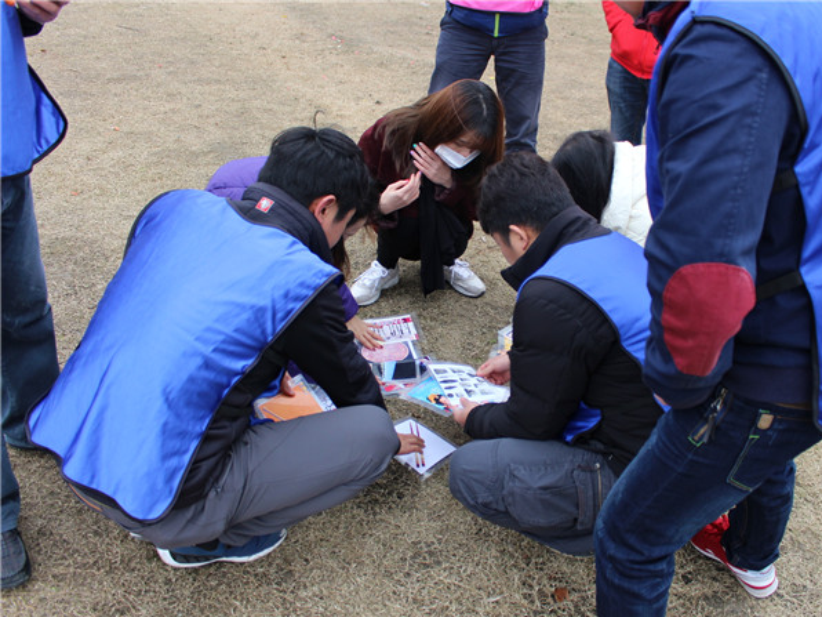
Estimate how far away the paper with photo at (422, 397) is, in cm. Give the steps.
Edge pixels: (419, 381), (449, 415)
True size ~ 16.8 cm
Size in pixels = sqrt((449 - 419)**2 + (415 - 381)**2) = 45 px
Focal length ~ 680 px
Distance from the camera = focal length * true size / size in pixels = 680 * 16.8 / 45 = 253.9 cm
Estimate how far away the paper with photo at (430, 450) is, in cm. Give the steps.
Edge pixels: (394, 424), (446, 458)
True size ~ 21.2 cm
Size in pixels = sqrt((446 - 394)**2 + (458 - 424)**2) = 62 px
Distance from the camera = focal length * true size / size in pixels = 680 * 21.2 / 62 = 232.5 cm
